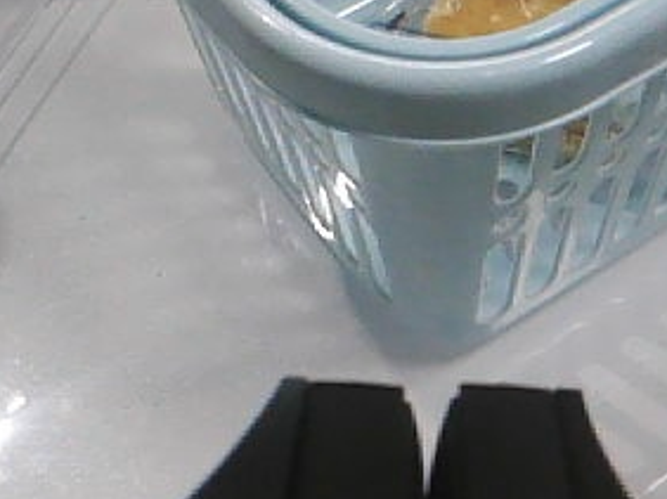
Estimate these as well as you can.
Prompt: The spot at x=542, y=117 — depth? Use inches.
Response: 9.7 inches

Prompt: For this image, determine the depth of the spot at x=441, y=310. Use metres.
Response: 0.373 metres

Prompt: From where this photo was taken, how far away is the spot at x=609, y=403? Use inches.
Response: 15.4 inches

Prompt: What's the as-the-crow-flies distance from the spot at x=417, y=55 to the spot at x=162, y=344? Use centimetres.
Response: 21.1 centimetres

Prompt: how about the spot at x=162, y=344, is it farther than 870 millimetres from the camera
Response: Nope

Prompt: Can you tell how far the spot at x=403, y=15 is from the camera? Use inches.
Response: 17.0 inches

